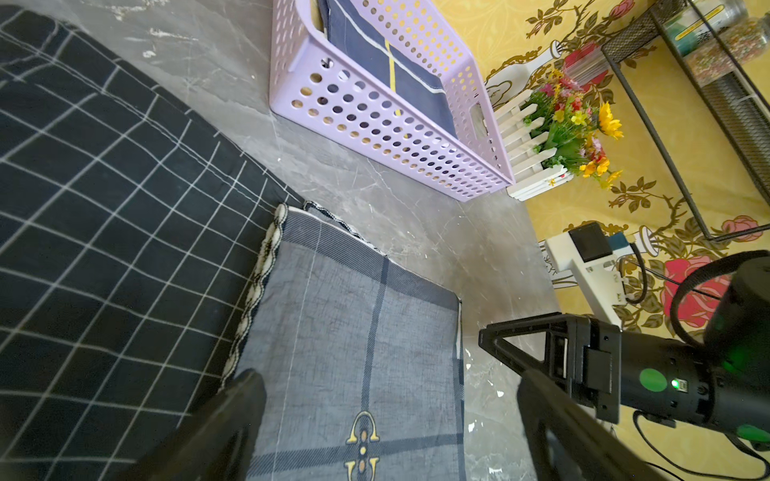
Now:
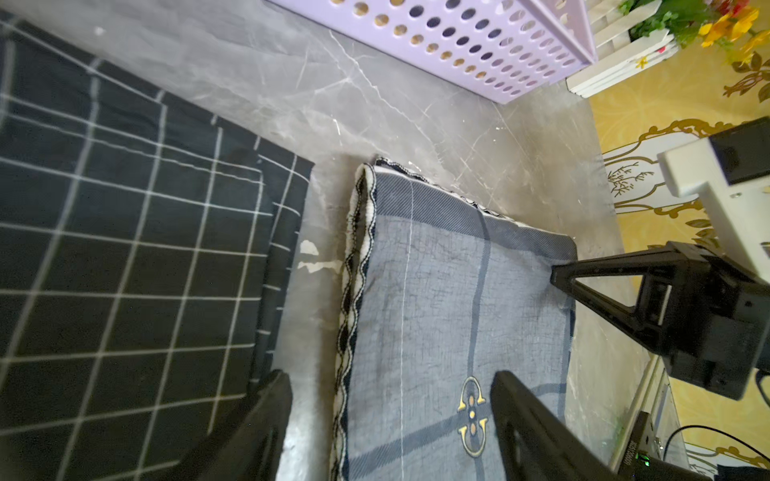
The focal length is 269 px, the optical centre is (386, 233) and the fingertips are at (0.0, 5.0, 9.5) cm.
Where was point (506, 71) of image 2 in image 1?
[463, 184]
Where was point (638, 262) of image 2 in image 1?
[543, 320]
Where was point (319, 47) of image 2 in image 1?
[362, 166]
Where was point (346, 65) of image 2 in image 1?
[375, 176]
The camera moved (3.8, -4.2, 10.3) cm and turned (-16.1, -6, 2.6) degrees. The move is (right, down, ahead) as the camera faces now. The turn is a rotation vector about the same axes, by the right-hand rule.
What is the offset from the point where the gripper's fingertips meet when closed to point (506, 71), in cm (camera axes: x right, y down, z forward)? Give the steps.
In image 1: (463, 184)
Lens distortion: small, but non-square pixels can throw off triangulation
Estimated depth ≈ 22.6 cm
Right of the camera ≈ 10.0 cm
Down from the camera ≈ -12.7 cm
From the fingertips = (right, down, depth) − fingertips = (10.0, -12.7, 22.6) − (0.0, 5.0, 9.5) = (10.0, -17.7, 13.1) cm
Would the fingertips close on that exact spot? no
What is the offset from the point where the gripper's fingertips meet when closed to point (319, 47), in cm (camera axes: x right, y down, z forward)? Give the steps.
In image 1: (362, 166)
Lens distortion: small
With the camera's turn undone = (362, 166) rotated by (16.1, 6, -2.6) degrees = (384, 78)
Disparity in x = 384 − 319 = 65 px
Pixels from centre = 384 − 386 = -2 px
Depth = (focal length × move right − pixels from centre × move ahead) ÷ disparity = (269 × 3.8 − (-2) × 10.3) ÷ 65 = (1022.2 − (-20.6)) ÷ 65 = 1042.8 ÷ 65 = 16.0 cm
Right of the camera ≈ -4.0 cm
Down from the camera ≈ -10.4 cm
From the fingertips = (right, down, depth) − fingertips = (-4.0, -10.4, 16.0) − (0.0, 5.0, 9.5) = (-4.0, -15.4, 6.5) cm
Would the fingertips close on that exact spot? no
